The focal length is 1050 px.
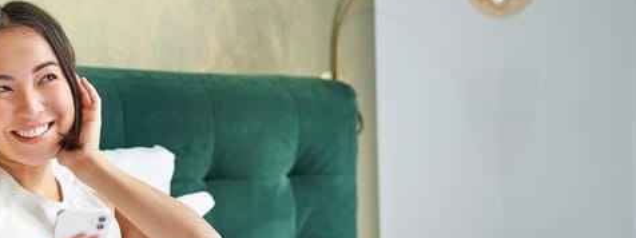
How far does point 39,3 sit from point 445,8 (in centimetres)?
133

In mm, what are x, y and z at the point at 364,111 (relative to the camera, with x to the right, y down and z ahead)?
(131, -21, 3060)

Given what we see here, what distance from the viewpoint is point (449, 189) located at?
10.2ft

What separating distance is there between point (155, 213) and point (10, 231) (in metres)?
0.25

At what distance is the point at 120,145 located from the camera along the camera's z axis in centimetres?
208

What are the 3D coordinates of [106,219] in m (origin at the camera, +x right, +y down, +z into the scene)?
(-0.28, 0.13, 1.35)

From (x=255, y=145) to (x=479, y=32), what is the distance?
99 cm

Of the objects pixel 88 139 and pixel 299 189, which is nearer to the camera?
pixel 88 139

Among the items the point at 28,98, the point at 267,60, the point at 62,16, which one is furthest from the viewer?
the point at 267,60

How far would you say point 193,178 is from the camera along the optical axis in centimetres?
222

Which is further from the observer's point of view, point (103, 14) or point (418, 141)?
point (418, 141)

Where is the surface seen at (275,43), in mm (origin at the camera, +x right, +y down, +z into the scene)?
(-111, -198, 2758)

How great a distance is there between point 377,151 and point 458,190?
10.2 inches

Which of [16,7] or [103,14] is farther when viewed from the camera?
[103,14]

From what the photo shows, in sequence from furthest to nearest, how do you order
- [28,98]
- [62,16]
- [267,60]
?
[267,60]
[62,16]
[28,98]

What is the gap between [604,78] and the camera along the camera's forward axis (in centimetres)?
289

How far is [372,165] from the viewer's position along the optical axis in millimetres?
3092

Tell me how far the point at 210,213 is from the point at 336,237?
1.33 feet

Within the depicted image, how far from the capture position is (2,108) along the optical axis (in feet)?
4.96

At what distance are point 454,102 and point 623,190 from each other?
0.52 m

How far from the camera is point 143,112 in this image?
2.12 metres

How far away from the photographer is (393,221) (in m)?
3.10

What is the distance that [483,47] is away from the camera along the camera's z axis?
3.07 meters
